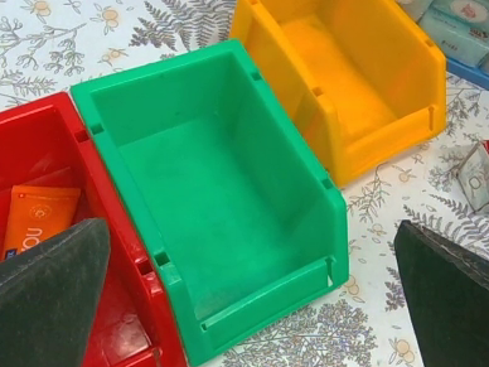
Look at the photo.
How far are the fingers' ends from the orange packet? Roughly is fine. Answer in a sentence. It's 231 mm.
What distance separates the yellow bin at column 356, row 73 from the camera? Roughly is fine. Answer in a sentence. The yellow bin sits about 455 mm away.
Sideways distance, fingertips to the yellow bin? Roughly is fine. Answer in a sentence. It comes to 91 mm right.
